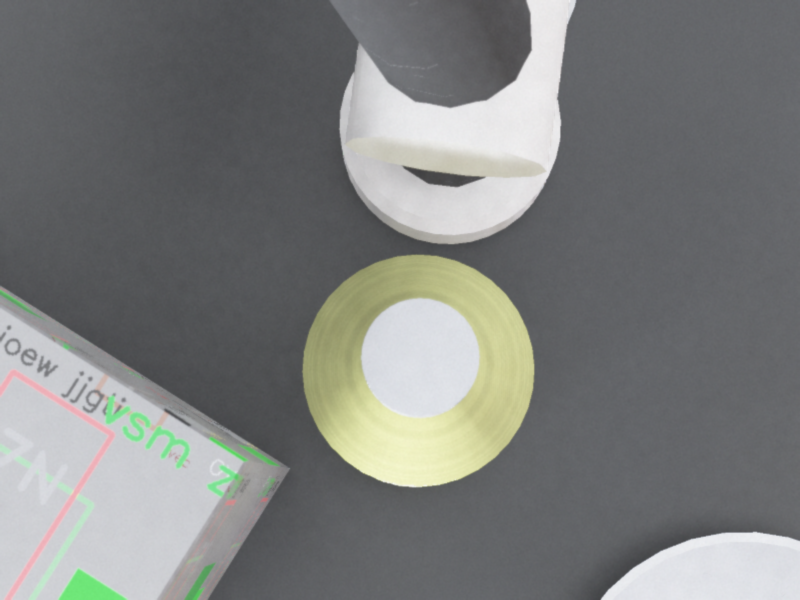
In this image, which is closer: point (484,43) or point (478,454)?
point (484,43)
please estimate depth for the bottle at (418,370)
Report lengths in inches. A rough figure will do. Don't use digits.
twenty-two inches
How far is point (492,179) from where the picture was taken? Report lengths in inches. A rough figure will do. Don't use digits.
twenty-eight inches
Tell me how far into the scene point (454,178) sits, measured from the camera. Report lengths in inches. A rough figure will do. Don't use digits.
twenty-seven inches
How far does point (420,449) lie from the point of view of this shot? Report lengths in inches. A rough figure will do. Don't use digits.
twenty-three inches
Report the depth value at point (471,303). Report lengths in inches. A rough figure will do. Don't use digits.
twenty-three inches
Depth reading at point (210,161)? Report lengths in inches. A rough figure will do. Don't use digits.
thirty inches
